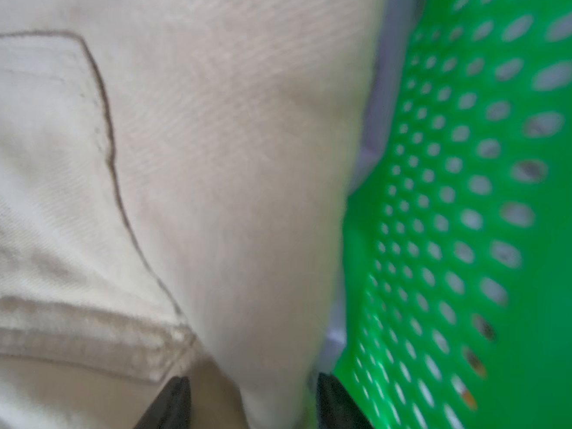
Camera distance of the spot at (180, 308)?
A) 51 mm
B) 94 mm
B
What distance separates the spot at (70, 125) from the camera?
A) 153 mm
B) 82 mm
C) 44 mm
B
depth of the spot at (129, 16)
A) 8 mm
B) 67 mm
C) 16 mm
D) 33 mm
B
